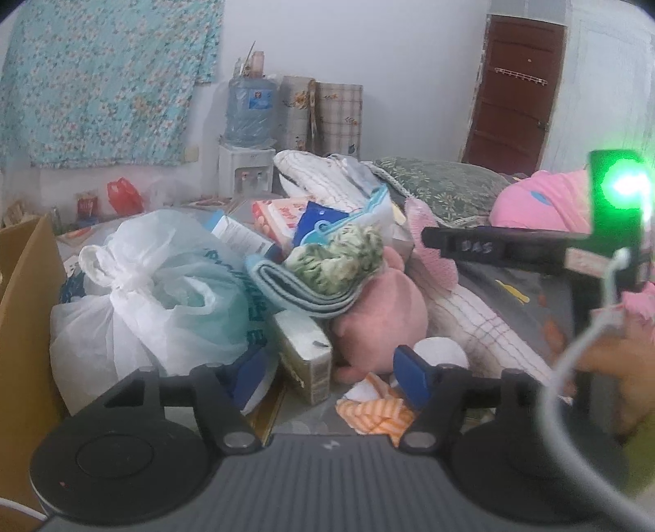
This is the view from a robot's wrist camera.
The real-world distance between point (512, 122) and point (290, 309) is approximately 2.77 m.
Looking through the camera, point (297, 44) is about 1.43 m away.
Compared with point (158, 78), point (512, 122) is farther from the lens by 0.85 m.
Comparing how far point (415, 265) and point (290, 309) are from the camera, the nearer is point (290, 309).
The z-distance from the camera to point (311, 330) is 0.22 m.
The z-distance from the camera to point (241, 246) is 0.35 m.
